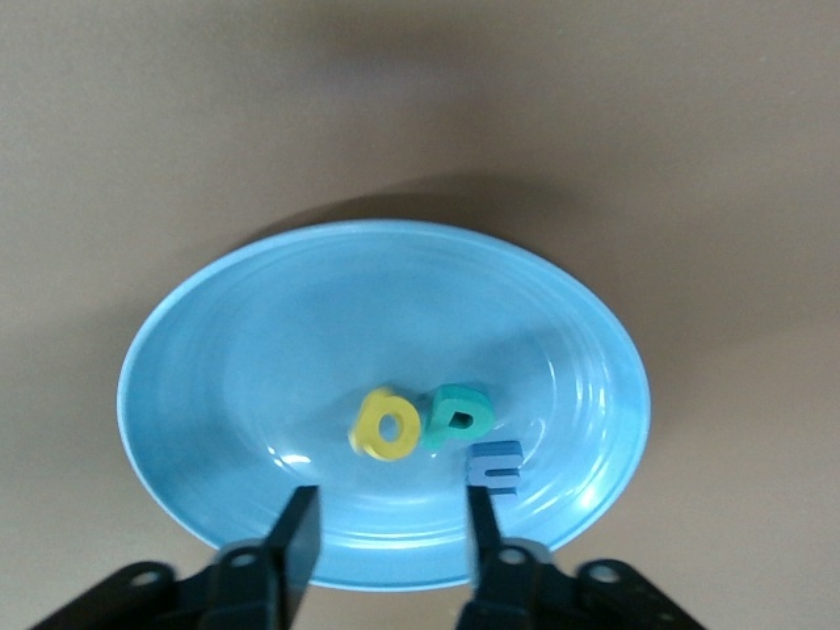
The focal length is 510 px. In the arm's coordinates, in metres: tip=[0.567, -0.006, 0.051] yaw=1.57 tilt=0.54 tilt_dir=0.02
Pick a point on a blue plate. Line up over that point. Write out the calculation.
Blue plate: at (252, 368)
Going straight down, the gripper lands at: (394, 413)
Offset right in the picture ≈ -0.053 m
Offset up in the picture ≈ 0.021 m
Picture right, in the arm's axes = (cos(yaw), sin(yaw)) = (cos(1.57), sin(1.57)) = (0.001, 1.000)
Picture up, in the arm's axes = (-sin(yaw), cos(yaw)) = (-1.000, 0.001)
Move = offset right × picture right + offset up × picture up = -0.053 × (0.001, 1.000) + 0.021 × (-1.000, 0.001) = (-0.021, -0.053) m
Target = tip + move = (0.567, -0.006) + (-0.021, -0.053) = (0.546, -0.059) m
Length of the move = √((-0.021)² + (-0.053)²) = 0.057 m
Lined up already (within 0.02 m)? 0.057 ≥ 0.02, so no
